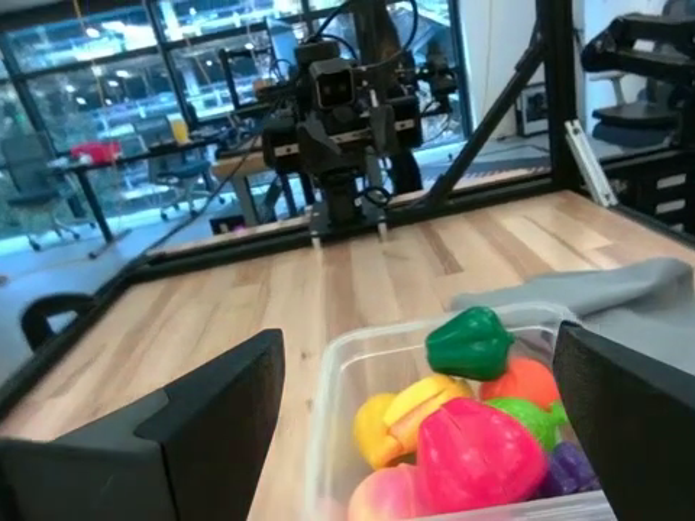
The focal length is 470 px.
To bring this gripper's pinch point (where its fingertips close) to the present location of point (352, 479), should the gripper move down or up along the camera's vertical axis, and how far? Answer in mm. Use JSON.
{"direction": "down", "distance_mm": 104}

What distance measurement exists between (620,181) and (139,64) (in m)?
4.492

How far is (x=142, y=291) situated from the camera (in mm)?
735

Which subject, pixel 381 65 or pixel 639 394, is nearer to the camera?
pixel 639 394

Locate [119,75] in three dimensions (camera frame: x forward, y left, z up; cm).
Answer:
(427.8, 202.5, 164.3)

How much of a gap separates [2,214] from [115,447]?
5514mm

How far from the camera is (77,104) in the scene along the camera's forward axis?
4.321 metres

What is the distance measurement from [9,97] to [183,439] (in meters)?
5.373

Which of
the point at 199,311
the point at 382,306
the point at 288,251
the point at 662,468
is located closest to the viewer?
the point at 662,468

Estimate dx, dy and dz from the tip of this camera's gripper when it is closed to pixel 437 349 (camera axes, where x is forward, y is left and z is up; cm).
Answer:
(19.0, -4.3, -3.7)

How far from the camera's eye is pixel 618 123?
2.570m

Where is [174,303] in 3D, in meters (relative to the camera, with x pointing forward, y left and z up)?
(0.659, 0.238, -0.059)

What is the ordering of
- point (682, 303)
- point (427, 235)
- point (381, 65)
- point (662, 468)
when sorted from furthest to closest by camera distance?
point (427, 235) → point (381, 65) → point (682, 303) → point (662, 468)

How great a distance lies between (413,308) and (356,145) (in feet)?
0.697

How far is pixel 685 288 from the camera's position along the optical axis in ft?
1.238

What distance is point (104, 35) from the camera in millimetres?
4196

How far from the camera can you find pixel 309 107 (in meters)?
0.578

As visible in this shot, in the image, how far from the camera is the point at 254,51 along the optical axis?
4255mm

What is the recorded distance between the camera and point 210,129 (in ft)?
14.277

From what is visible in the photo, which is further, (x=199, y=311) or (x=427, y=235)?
(x=427, y=235)

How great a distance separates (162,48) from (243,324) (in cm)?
442.7

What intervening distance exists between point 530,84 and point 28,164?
16.166ft

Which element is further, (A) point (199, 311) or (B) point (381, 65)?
(A) point (199, 311)

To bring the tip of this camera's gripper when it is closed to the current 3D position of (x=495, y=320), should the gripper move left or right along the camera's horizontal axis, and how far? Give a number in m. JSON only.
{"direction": "right", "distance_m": 0.078}

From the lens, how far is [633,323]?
34.7 cm

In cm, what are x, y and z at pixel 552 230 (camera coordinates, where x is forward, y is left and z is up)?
(60.4, -27.1, 3.9)

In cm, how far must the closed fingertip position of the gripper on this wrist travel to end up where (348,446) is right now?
19.6
